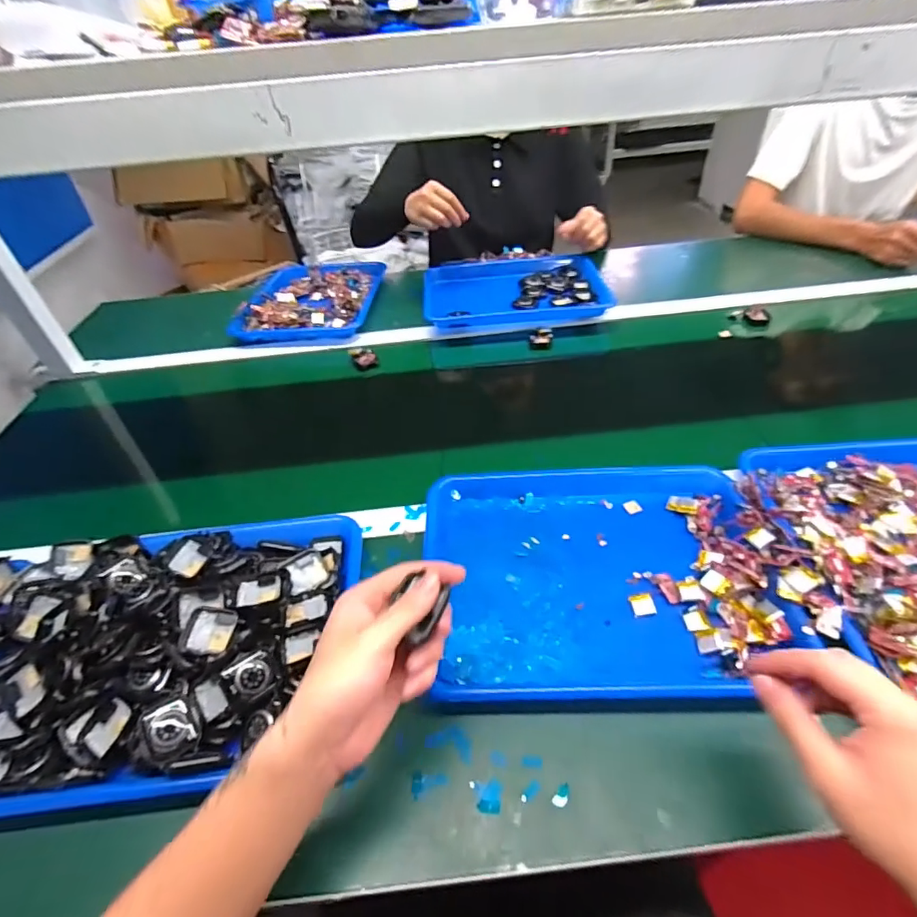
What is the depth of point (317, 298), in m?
0.986
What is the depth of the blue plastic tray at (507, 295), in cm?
95.7
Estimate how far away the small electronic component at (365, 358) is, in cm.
84.2
